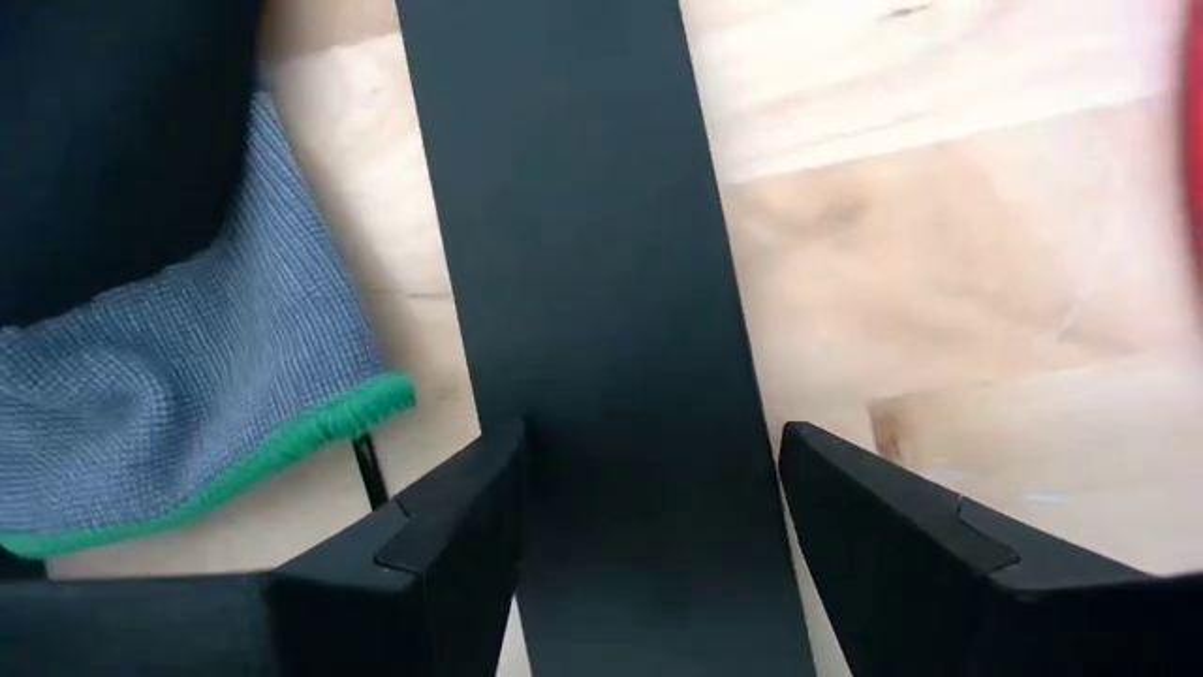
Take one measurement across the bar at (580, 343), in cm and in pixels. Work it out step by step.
Actual size ~ 5.1 cm
Edge pixels: (468, 367), (740, 310)
Size in pixels = sqrt((740 - 468)**2 + (367 - 310)**2) = 278 px
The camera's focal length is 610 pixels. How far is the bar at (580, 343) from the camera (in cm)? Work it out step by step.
Depth = focal length * actual size / size in pixels = 610 * 5.1 / 278 = 11.2 cm
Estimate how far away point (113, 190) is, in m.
0.10
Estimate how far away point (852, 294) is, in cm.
10.8
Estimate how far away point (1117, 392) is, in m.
0.10
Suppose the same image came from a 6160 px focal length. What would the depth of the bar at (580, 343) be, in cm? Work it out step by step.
Depth = focal length * actual size / size in pixels = 6160 * 5.1 / 278 = 113.0 cm
